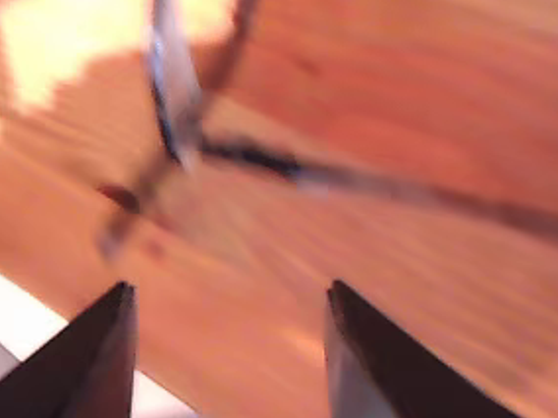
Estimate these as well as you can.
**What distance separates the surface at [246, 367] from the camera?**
10.1 inches

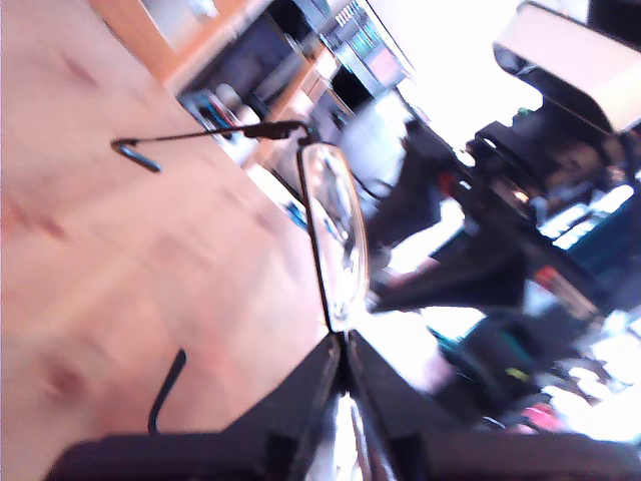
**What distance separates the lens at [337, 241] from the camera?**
5.0 inches

